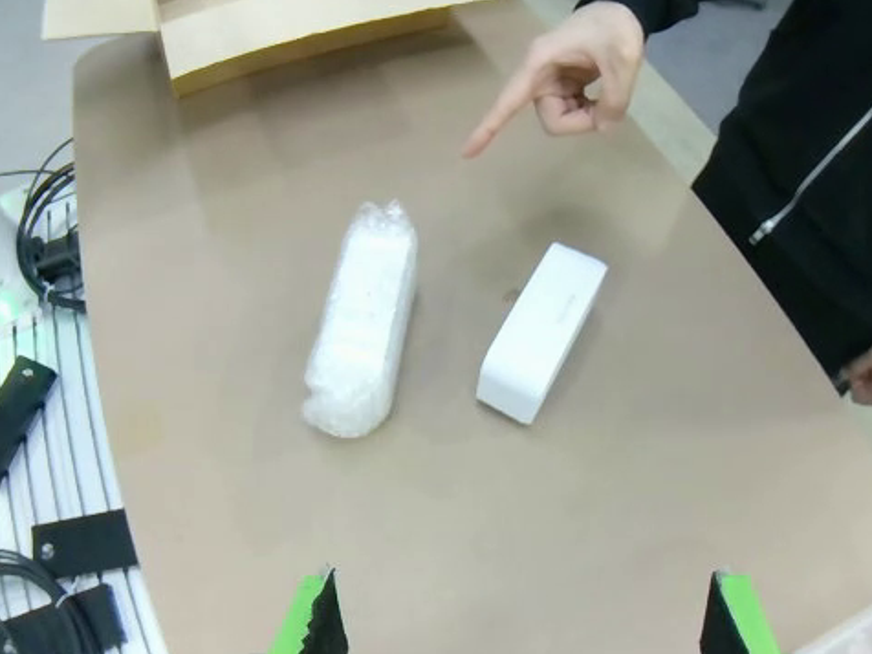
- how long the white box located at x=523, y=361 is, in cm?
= 13.7
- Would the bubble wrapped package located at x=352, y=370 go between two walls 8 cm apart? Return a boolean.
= True
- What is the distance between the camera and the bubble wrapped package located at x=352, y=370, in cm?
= 43.5
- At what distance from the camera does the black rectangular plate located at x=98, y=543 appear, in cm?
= 56.3
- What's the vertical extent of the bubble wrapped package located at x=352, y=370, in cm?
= 7.9
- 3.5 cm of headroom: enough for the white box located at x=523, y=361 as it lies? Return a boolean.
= False
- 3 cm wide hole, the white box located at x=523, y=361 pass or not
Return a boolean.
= False
